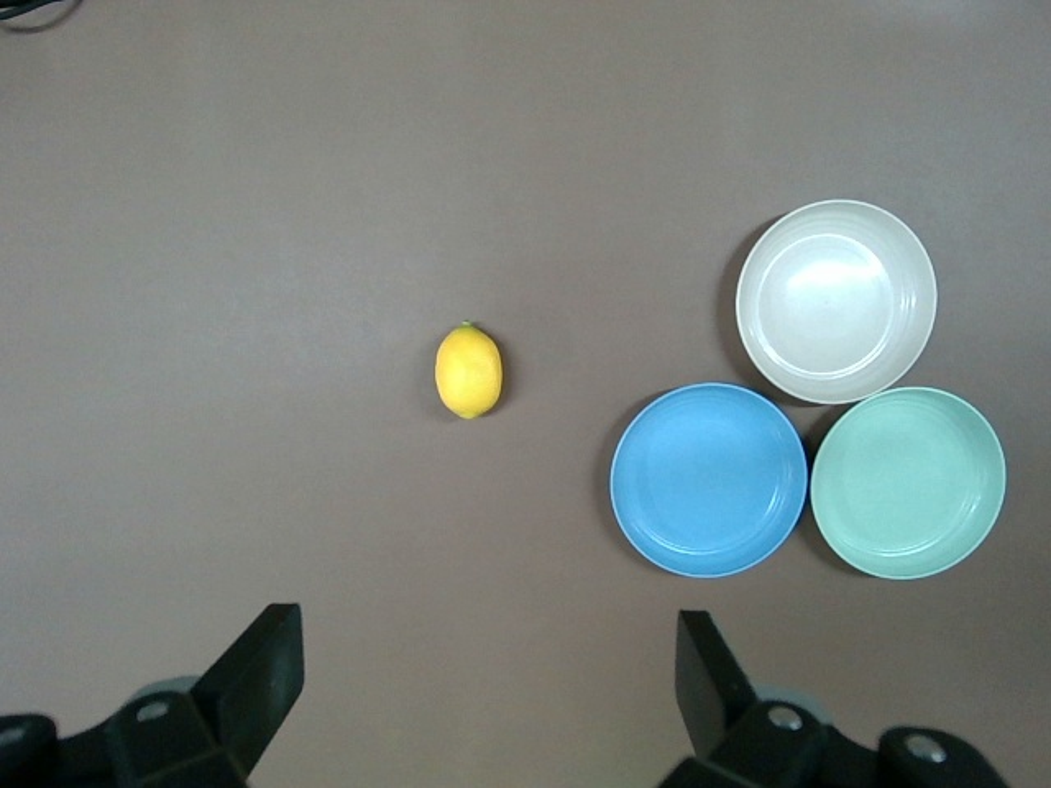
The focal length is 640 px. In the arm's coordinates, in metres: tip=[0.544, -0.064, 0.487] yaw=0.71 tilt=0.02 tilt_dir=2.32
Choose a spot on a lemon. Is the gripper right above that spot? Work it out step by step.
Lemon: pixel (468, 370)
Going straight down, the gripper lands at: (522, 430)
Offset right in the image ≈ -0.047 m
Offset up in the image ≈ 0.063 m
Image right, in the arm's axes = (cos(yaw), sin(yaw)) = (cos(0.71), sin(0.71)) = (0.758, 0.652)
Image up, in the arm's axes = (-sin(yaw), cos(yaw)) = (-0.652, 0.758)
Move = offset right · image right + offset up · image up = -0.047 · (0.758, 0.652) + 0.063 · (-0.652, 0.758) = (-0.077, 0.017) m
New position = tip + move = (0.544, -0.064) + (-0.077, 0.017) = (0.467, -0.047) m
Length of the move = √((-0.077)² + 0.017²) = 0.079 m
Lined up (within 0.02 m)? 0.079 ≥ 0.02, so no
